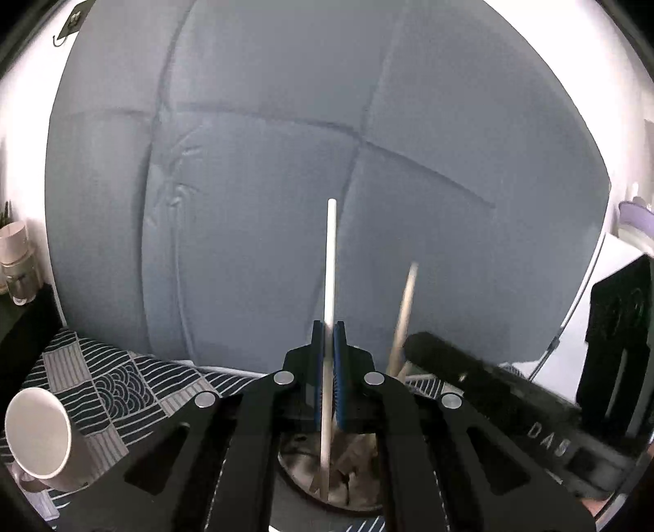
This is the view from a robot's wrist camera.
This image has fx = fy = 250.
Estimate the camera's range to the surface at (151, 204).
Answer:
7.8 in.
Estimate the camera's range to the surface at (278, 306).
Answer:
10.8 in.
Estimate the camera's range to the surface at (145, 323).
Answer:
9.9 in.
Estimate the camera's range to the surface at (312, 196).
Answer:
8.9 in.
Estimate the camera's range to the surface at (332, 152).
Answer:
8.3 in.
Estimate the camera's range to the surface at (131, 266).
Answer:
8.6 in.
